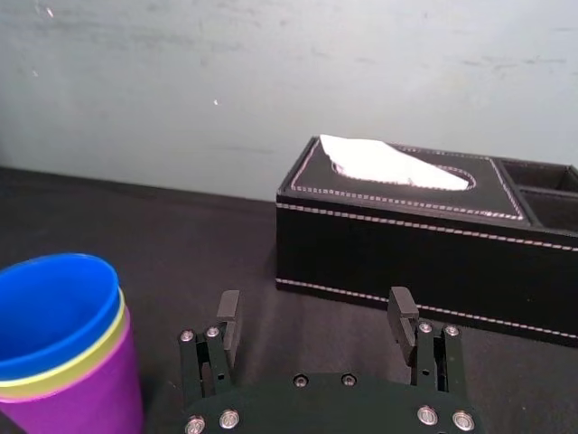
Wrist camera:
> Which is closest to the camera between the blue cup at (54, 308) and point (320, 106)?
The blue cup at (54, 308)
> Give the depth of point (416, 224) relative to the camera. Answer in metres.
0.239 metres
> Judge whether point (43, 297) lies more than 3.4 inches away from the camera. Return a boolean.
True
